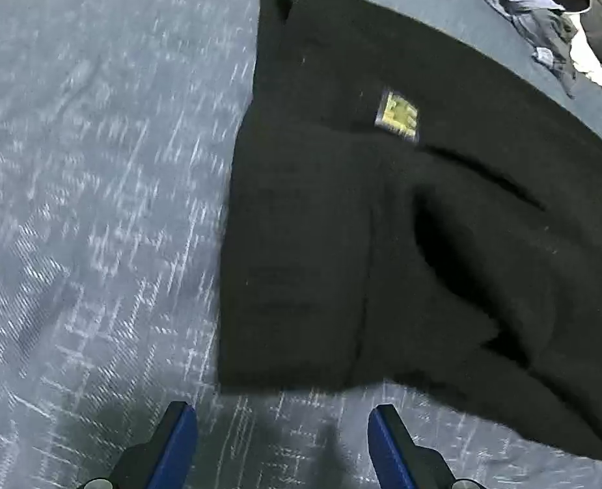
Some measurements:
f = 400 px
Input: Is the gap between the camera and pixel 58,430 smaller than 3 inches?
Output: No.
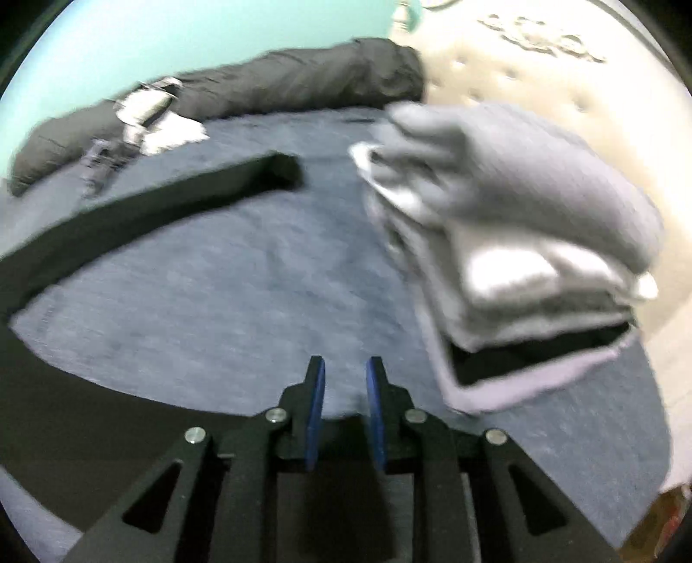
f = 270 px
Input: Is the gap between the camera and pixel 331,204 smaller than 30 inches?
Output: Yes.
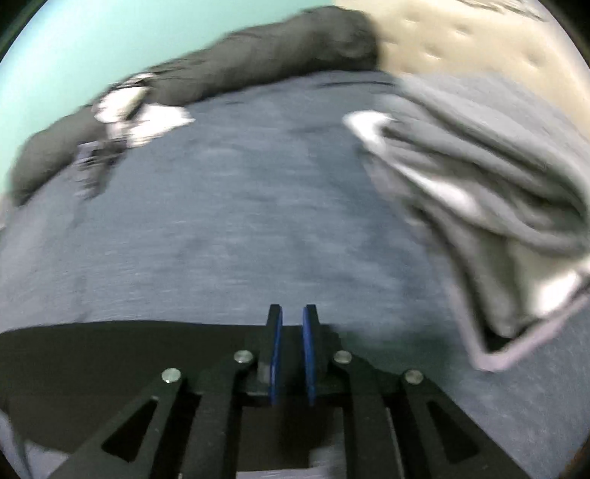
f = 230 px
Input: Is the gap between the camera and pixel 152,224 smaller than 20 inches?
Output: Yes.
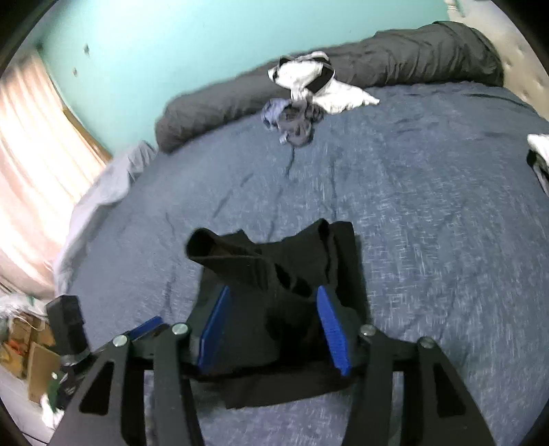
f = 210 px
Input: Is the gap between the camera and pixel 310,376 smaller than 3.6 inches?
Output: No.
